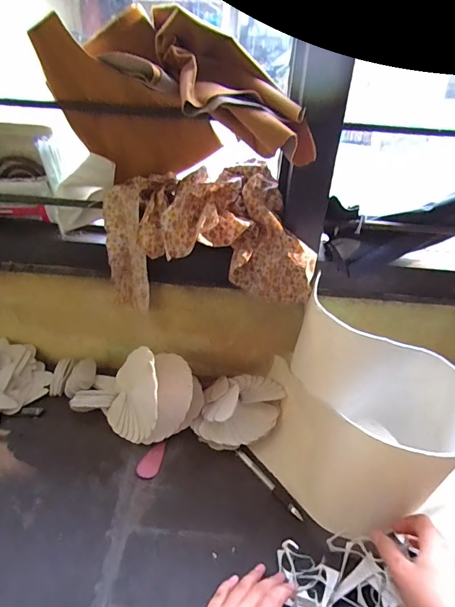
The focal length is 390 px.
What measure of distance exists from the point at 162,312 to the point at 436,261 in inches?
18.14

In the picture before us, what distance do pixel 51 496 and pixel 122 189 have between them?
1.442ft

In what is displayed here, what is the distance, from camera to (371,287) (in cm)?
66.7

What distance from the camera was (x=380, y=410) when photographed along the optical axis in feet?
1.775

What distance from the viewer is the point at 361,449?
46.9cm

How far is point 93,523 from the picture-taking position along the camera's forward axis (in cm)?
49.3

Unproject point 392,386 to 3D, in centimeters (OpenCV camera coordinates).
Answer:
(22.0, 11.1, 52.9)

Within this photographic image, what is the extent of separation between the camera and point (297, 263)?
609mm

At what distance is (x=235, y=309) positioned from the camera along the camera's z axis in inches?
25.86

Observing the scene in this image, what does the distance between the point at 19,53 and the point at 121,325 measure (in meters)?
0.497

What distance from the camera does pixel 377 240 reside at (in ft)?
2.001

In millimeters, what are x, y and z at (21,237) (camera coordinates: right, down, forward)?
(-360, -116, 685)

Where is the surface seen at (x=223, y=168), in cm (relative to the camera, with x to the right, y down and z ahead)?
(-0.6, -21.2, 61.5)

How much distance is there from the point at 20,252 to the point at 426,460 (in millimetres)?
691

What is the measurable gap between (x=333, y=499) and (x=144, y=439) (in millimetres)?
270

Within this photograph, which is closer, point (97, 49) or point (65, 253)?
point (97, 49)

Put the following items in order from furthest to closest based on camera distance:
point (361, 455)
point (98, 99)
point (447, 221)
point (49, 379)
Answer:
1. point (49, 379)
2. point (447, 221)
3. point (98, 99)
4. point (361, 455)

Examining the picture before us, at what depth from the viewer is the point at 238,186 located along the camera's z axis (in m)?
0.569

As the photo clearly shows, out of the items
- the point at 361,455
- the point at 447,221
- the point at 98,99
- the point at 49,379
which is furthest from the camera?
the point at 49,379

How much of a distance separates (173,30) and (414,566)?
2.163 ft

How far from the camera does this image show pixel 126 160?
598 millimetres

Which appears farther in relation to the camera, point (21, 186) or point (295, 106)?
point (21, 186)

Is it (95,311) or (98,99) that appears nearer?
(98,99)
